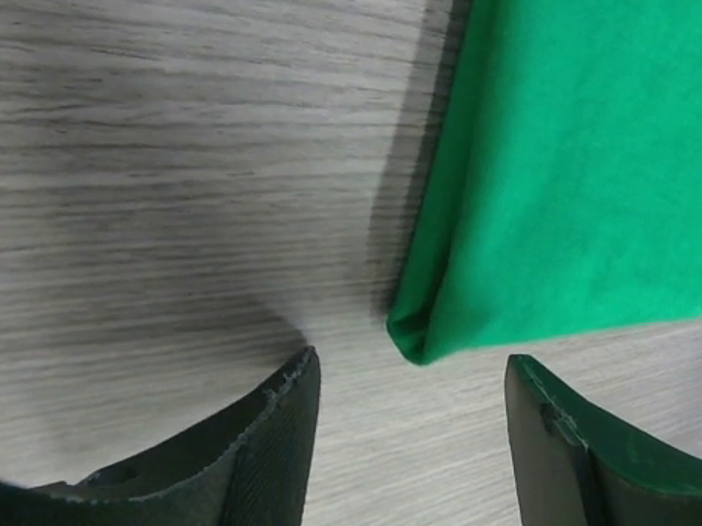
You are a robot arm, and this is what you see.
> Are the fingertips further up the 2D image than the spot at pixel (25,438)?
yes
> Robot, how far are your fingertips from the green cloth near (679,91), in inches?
roughly 4.2 inches
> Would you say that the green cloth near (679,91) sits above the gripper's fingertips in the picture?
yes
